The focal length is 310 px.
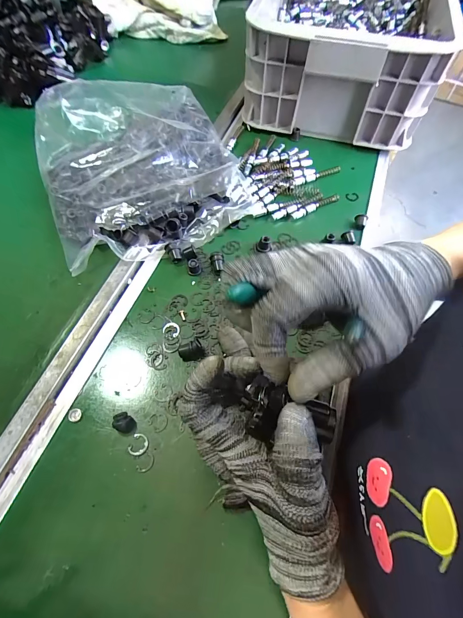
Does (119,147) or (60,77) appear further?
(60,77)

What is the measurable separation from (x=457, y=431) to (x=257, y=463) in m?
0.109

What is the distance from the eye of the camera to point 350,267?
0.543ft

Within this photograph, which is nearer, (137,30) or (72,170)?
(72,170)

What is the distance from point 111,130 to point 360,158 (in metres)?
0.393

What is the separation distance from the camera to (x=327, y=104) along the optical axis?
1.525 ft

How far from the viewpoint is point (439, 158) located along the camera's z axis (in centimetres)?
159.4

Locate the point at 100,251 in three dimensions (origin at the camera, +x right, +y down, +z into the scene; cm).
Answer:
(-16.2, -7.0, 37.6)

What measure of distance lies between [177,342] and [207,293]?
2.80 inches

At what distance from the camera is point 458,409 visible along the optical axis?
0.505 feet

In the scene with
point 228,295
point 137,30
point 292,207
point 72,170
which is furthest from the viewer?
point 137,30

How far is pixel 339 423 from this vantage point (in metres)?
0.247

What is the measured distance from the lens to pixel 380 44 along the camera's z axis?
37.6cm

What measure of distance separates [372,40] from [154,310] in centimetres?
42.8

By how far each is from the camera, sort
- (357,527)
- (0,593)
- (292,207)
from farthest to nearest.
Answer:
(292,207) → (0,593) → (357,527)

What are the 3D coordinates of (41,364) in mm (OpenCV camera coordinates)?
(-194, 57, 312)

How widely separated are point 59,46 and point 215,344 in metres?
0.506

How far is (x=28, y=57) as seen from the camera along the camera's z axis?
0.413 meters

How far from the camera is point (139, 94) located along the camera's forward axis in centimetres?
43.4

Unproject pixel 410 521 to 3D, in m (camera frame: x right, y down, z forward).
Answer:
(0.091, 0.108, 0.155)

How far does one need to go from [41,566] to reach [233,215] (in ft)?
1.526

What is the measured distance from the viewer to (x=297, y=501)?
16.4cm

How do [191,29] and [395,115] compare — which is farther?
[191,29]
